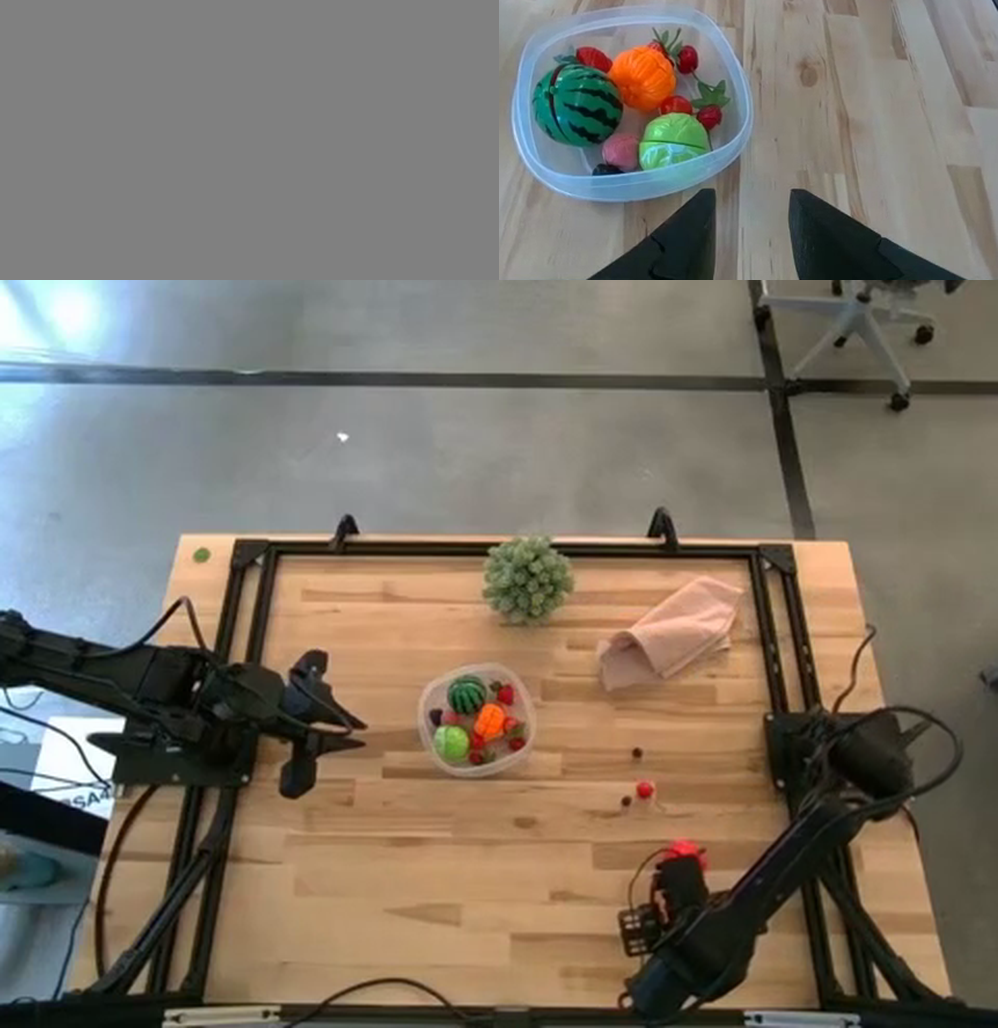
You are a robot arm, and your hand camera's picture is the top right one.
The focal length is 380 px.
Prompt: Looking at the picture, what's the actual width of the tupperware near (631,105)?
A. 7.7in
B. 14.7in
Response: A. 7.7in

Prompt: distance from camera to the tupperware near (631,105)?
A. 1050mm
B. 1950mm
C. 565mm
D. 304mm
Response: D. 304mm

